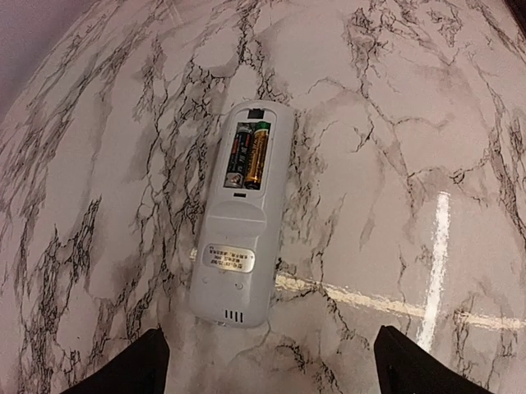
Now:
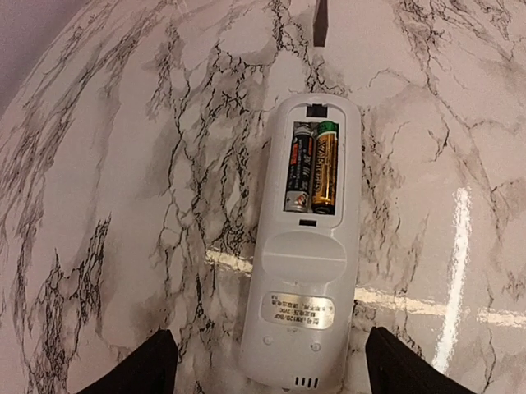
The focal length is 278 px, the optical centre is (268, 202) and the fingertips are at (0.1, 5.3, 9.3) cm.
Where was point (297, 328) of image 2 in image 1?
[226, 270]
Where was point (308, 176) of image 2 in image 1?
[243, 162]
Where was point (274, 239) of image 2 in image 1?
[215, 206]
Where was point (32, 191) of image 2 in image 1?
[36, 178]
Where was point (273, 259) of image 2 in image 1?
[213, 220]
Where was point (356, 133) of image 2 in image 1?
[284, 130]
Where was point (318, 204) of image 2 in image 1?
[248, 182]
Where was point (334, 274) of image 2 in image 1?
[255, 232]
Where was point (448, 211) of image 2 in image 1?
[364, 192]
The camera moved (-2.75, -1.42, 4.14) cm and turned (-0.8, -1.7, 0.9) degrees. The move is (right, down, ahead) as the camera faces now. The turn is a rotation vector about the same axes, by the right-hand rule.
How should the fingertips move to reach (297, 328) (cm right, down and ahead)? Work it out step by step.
Match in image 1: (226, 270)
Lens distortion: small
Without the rotation = (226, 270) rotated by (0.8, 1.7, -0.9) degrees = (236, 266)
Disparity in y = 266 - 328 = -62 px
Pixels from centre = 266 - 202 = 64 px
Depth = (focal length * move down - pixels from centre * move ahead) / disparity = (278 * (-1.42) - 64 * 4.14) / (-62) = (-394.76 - 264.96) / (-62) = -659.72 / (-62) = 10.6 cm
Right of the camera: about 1.2 cm
Down from the camera: about 5.2 cm
From the fingertips = (right, down, depth) - fingertips = (1.2, 5.2, 10.6) - (0.1, 5.3, 9.3) = (1.1, -0.1, 1.3) cm
If I closed now, would that point be between the fingertips? maybe
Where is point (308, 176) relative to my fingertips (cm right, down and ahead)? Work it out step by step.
Match in image 1: (243, 162)
Lens distortion: small
Without the rotation = (243, 162) rotated by (0.8, 1.7, -0.9) degrees = (251, 158)
Disparity in x = 251 - 308 = -57 px
Pixels from centre = 251 - 268 = -17 px
Depth = (focal length * move right - pixels from centre * move ahead) / disparity = (278 * (-2.75) - (-17) * 4.14) / (-57) = (-764.5 - (-70.38)) / (-57) = -694.12 / (-57) = 12.2 cm
Right of the camera = (x - centre x) * depth / focal length = (308 - 268) * 12.2 / 278 = 1.8 cm
Down from the camera = (y - centre y) * depth / focal length = (176 - 202) * 12.2 / 278 = -1.1 cm
From the fingertips = (right, down, depth) - fingertips = (1.8, -1.1, 12.2) - (0.1, 5.3, 9.3) = (1.7, -6.4, 2.9) cm
If I closed now, would that point be between the fingertips? no
